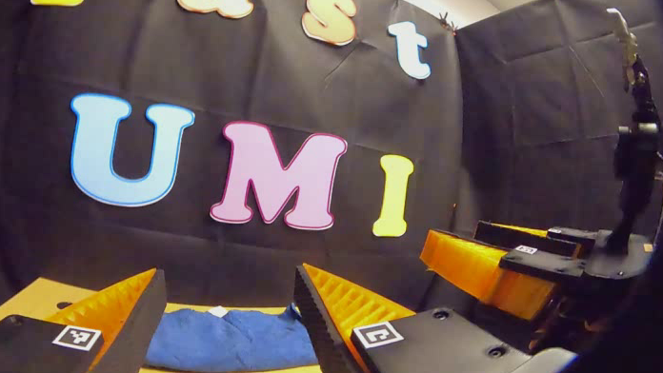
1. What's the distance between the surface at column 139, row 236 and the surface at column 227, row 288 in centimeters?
32.2 centimetres.
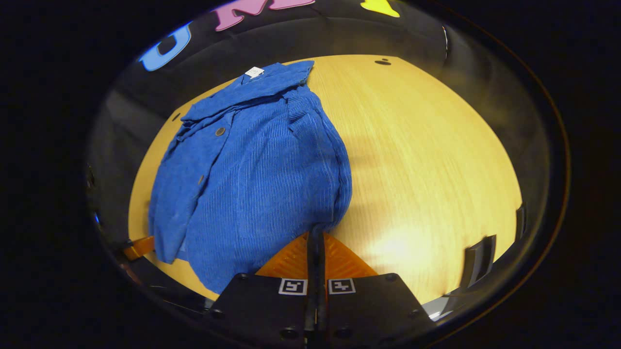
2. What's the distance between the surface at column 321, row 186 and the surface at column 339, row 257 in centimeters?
7.8 centimetres.
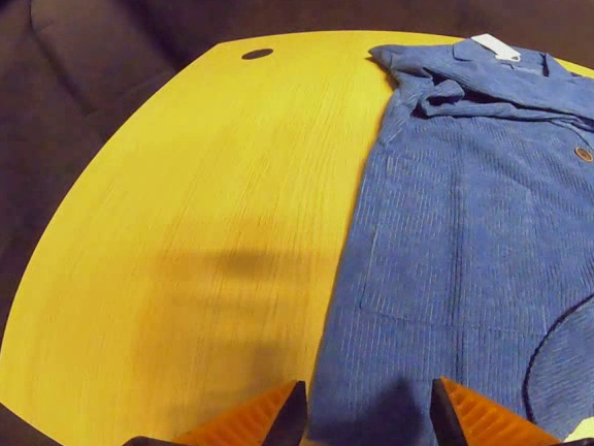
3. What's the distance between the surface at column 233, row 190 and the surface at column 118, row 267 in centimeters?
12.9 centimetres.
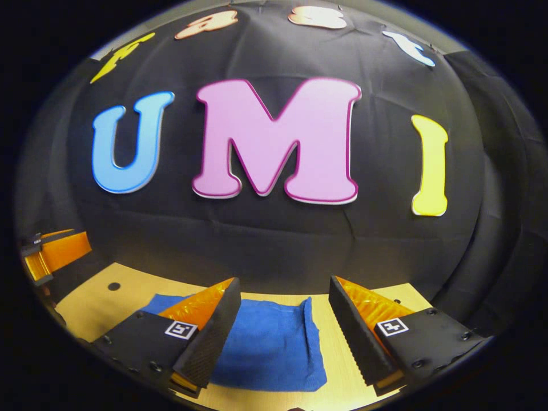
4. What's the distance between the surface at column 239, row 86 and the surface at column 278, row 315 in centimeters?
62.2 centimetres.
